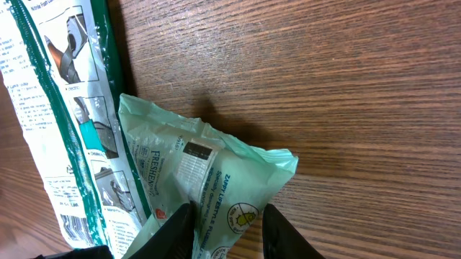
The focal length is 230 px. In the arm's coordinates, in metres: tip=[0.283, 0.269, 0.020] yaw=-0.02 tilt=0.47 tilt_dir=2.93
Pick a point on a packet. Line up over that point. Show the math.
Packet: pixel (200, 167)
Where the gripper would land: (227, 214)
Error right in the image ~ -0.008 m
Error up in the image ~ 0.022 m
Image right, in the arm's axes = (cos(yaw), sin(yaw)) = (cos(-0.02), sin(-0.02)) = (1.000, -0.020)
Image up, in the arm's axes = (-sin(yaw), cos(yaw)) = (0.020, 1.000)
Move = error right * image right + error up * image up = -0.008 * (1.000, -0.020) + 0.022 * (0.020, 1.000) = (-0.008, 0.022) m
New position = tip + move = (0.283, 0.269) + (-0.008, 0.022) = (0.275, 0.291) m
Length of the move = sqrt((-0.008)**2 + 0.022**2) = 0.023 m
Already lined up (within 0.02 m)? 0.023 >= 0.02, so no
